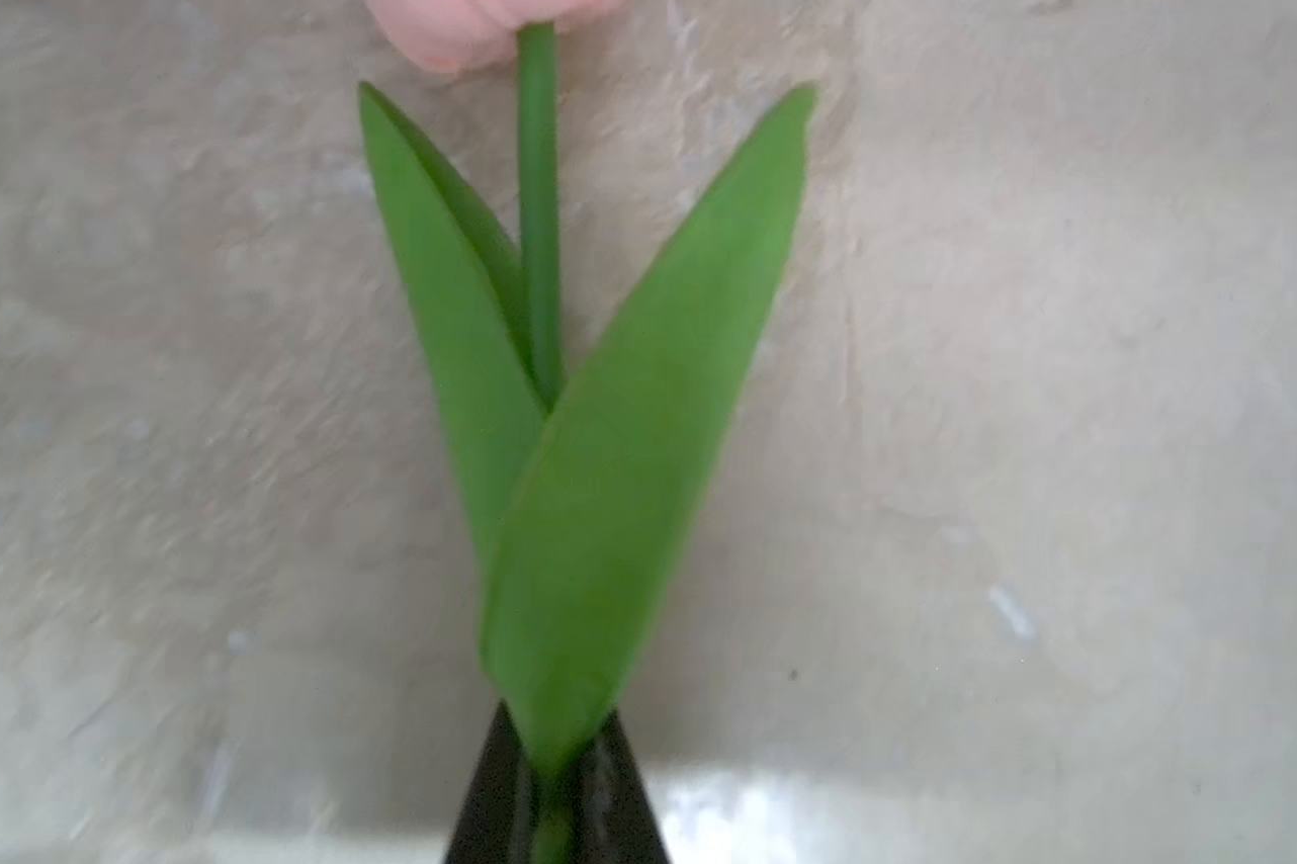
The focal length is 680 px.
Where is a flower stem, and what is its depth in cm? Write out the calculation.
Pixel: (537, 36)
Endpoints: (535, 23), (543, 401)
Span in the image = √((543 − 535)² + (401 − 23)²) = 378 px
Physical span ≈ 4.5 cm
Depth = focal length × physical span / span in the image = 680 × 4.5 / 378 = 8.1 cm
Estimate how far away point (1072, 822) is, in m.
0.104
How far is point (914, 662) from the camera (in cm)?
10.2
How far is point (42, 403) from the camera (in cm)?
9.9
